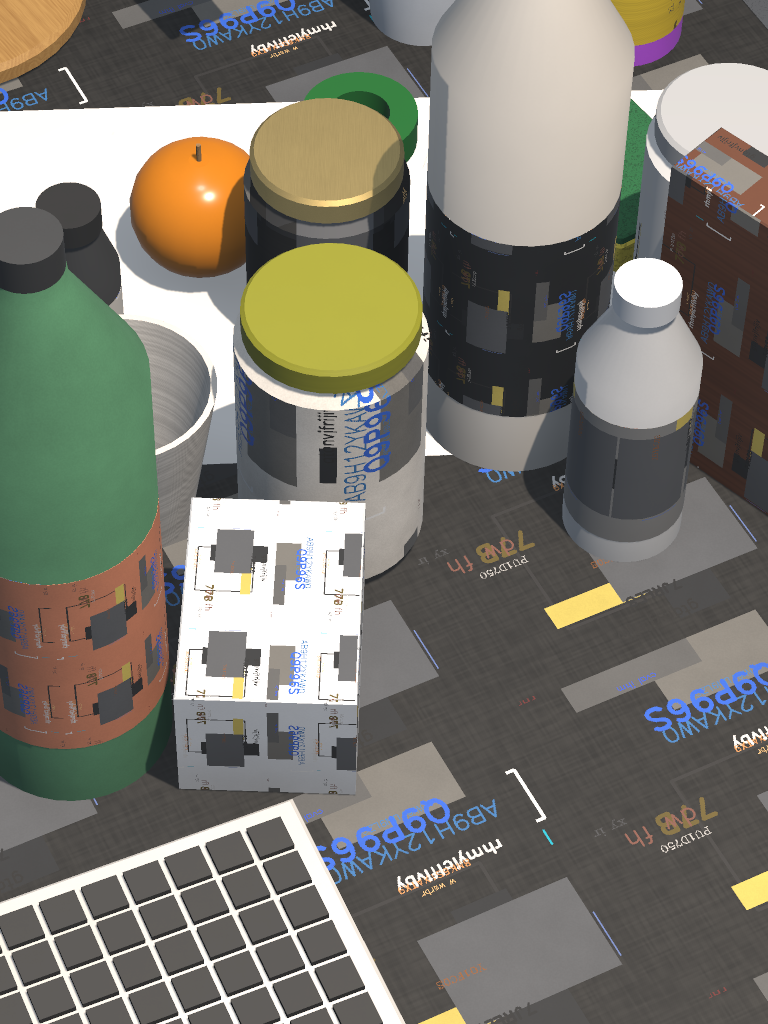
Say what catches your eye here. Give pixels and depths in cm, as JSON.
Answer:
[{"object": "bottle", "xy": [75, 531], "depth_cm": 124.0}, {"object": "box", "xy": [270, 646], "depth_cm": 135.2}]

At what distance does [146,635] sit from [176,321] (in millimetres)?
283

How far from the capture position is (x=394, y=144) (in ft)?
4.862

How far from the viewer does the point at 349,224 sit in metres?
1.470

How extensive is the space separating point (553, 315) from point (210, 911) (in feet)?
1.033

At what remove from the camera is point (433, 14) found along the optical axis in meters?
1.676

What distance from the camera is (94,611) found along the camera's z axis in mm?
1283

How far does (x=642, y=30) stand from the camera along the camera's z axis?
1.669 metres

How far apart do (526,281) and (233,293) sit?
22.3 centimetres

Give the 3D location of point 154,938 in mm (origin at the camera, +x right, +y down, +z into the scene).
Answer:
(-97, 180, 1321)

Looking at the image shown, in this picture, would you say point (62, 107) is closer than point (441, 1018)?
No

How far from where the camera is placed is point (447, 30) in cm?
134.3

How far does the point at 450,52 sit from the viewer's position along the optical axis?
1.338 meters

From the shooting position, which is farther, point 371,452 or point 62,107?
point 62,107

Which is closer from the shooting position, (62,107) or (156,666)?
(156,666)

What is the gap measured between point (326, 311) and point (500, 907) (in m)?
0.270

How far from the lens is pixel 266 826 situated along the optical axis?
1355mm

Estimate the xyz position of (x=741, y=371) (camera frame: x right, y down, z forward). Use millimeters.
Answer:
(164, -65, 1438)
